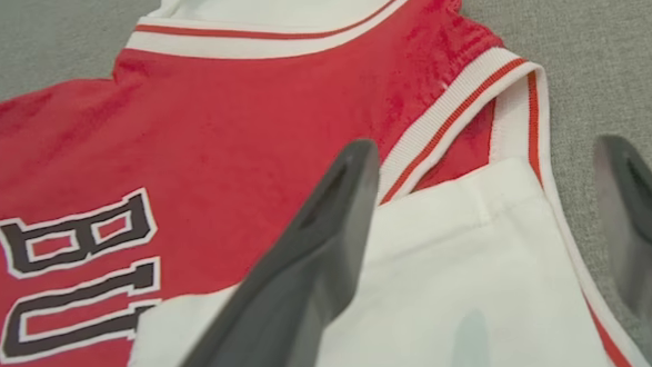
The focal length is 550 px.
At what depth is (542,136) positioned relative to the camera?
18.2cm

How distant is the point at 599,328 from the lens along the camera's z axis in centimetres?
14.5

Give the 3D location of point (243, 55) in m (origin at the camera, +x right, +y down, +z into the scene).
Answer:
(-0.038, -0.060, 0.266)

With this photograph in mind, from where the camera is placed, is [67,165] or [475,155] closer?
[475,155]

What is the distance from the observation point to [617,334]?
0.467ft

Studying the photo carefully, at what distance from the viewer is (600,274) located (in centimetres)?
15.4

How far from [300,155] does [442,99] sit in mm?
60

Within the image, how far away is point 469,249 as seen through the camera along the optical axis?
0.17 m

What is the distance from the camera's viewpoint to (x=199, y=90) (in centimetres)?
26.4

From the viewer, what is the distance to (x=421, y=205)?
178 mm

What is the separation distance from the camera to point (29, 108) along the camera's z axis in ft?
0.99

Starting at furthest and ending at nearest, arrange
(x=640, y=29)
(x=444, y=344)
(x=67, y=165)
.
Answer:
(x=67, y=165) > (x=640, y=29) > (x=444, y=344)

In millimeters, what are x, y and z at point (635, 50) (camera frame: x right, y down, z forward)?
(121, -51, 191)

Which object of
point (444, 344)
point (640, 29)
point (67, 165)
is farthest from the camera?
point (67, 165)

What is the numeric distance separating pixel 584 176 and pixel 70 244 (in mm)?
194

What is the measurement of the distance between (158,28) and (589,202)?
0.730 feet

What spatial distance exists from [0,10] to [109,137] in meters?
0.19

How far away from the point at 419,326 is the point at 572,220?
0.06 meters

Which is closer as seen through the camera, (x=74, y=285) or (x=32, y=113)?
(x=74, y=285)

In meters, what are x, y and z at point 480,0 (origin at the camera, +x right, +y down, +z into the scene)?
(0.070, -0.084, 0.238)

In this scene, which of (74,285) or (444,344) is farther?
(74,285)

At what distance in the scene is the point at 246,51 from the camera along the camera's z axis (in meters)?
0.27

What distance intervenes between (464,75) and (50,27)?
0.27 m
